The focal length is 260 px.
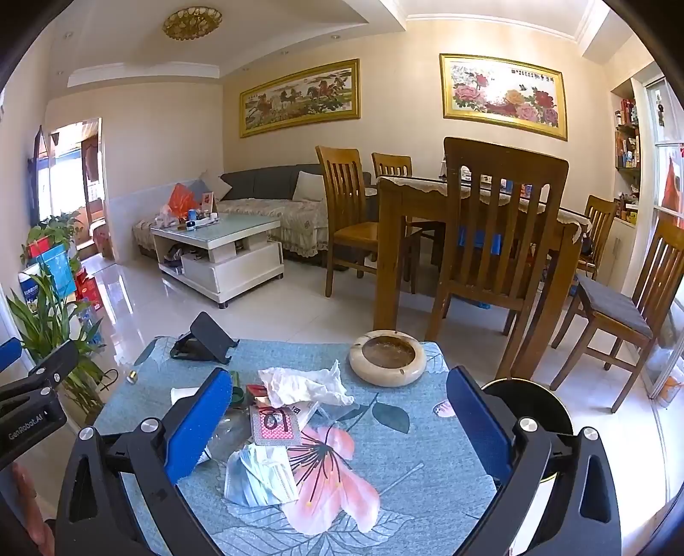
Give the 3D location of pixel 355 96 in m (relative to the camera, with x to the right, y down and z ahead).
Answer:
(0.187, -2.056, 2.150)

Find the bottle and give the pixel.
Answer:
(227, 436)

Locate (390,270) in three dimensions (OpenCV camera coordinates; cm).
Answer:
(22.9, -10.1, 111.4)

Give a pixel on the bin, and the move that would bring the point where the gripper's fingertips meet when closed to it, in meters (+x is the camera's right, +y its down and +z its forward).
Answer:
[528, 406], offset (0.420, 0.213, 0.295)

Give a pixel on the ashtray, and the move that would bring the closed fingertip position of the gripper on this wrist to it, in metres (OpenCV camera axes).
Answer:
(387, 357), offset (0.091, 0.083, 0.344)

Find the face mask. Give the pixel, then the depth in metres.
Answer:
[261, 475], 0.251 metres

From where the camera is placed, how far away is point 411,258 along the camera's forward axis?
1657mm

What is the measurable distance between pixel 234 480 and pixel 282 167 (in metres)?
3.109

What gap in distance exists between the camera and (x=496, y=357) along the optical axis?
3.684 feet

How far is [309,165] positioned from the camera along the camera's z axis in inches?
102.35

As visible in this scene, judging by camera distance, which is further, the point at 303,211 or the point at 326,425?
the point at 303,211

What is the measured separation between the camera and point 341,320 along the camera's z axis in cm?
144.0

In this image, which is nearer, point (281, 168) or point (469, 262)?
point (469, 262)

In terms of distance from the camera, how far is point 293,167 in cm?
268.0

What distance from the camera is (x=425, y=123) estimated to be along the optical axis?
197.9cm

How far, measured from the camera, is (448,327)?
1372mm

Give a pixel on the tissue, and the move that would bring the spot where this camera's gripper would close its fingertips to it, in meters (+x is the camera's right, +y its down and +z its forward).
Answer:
[306,385], offset (-0.045, 0.092, 0.221)

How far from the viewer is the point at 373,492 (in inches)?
9.99

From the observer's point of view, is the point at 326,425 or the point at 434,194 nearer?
the point at 326,425

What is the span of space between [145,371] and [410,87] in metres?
2.799

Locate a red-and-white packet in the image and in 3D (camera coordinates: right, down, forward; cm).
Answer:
(274,424), at (-8.4, 17.1, 30.8)

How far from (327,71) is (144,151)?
2.451m

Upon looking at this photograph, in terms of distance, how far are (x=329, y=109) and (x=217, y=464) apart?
3069 millimetres
